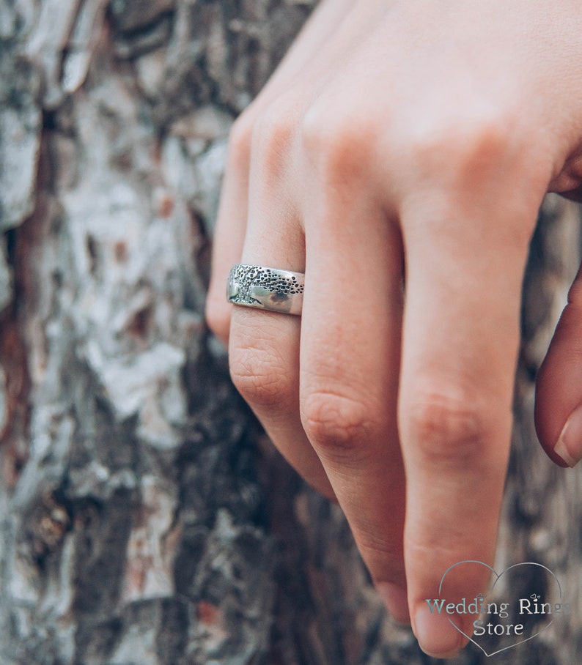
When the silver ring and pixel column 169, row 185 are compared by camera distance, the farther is pixel column 169, row 185.
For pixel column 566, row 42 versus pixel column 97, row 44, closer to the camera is pixel column 566, row 42.
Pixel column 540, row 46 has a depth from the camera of 15.5 cm.
